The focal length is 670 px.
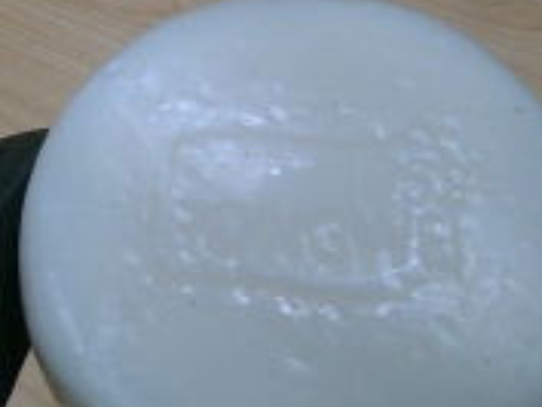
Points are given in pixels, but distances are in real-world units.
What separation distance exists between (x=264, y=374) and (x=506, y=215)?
31 millimetres

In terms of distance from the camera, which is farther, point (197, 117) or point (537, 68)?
point (537, 68)

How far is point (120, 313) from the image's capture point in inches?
2.70

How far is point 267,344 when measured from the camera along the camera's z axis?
0.067 metres

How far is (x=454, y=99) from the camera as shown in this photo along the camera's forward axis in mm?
78

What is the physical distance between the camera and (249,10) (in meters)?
0.082

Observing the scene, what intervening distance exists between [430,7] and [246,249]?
0.212 m

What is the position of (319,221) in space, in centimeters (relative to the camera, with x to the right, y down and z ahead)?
(0.5, 0.2, 7.1)

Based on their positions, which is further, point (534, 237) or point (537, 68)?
point (537, 68)

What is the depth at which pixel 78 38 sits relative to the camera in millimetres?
252

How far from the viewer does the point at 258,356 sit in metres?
0.067

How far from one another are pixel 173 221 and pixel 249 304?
0.47 inches

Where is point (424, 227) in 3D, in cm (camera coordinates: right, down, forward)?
(1.6, 0.2, 7.1)

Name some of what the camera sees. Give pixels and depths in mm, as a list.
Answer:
- soap (310, 255): 70 mm

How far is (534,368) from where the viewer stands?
2.72 inches

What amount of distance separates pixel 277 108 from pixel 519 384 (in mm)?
38

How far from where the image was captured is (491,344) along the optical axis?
0.069 meters
